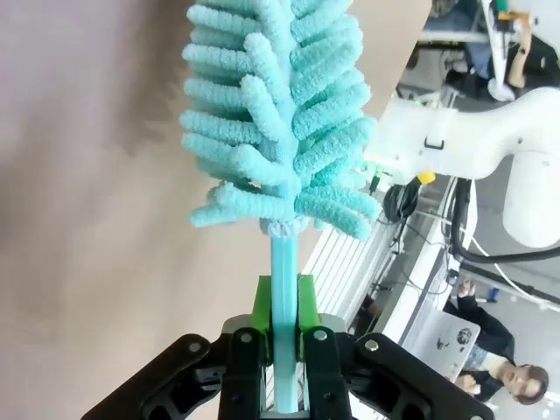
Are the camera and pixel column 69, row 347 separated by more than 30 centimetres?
no
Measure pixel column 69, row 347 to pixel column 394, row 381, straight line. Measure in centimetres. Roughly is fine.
21 centimetres
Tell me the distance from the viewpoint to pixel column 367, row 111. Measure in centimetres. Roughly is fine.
34 centimetres
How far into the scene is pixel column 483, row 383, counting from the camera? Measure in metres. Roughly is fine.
1.35 metres
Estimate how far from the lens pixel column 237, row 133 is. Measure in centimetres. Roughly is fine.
10 centimetres
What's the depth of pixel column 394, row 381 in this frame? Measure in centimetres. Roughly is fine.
9 centimetres
